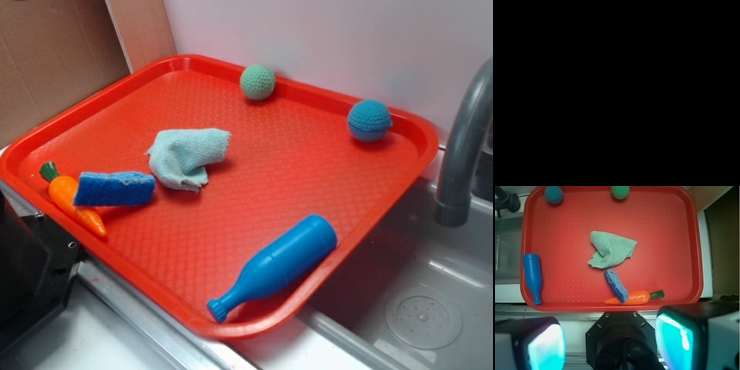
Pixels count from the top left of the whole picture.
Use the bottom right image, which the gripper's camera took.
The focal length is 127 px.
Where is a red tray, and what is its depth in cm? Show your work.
Position in the image: (686, 243)
Edges: (521, 248), (700, 248)
Apparent span = 700 - 521 = 179 px
Actual span ~ 41.1 cm
Distance = focal length * actual span / apparent span = 127 * 41.1 / 179 = 29.2 cm
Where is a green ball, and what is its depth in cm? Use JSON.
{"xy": [620, 191], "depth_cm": 27.2}
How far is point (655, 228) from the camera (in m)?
0.294
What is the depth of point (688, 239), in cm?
29.4
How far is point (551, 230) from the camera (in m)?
0.291
